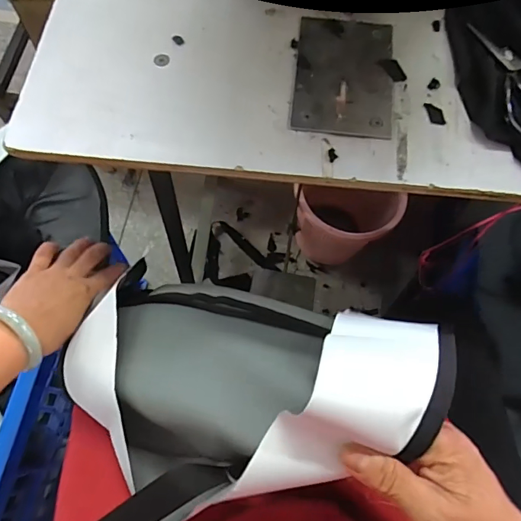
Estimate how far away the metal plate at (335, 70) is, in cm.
42.9
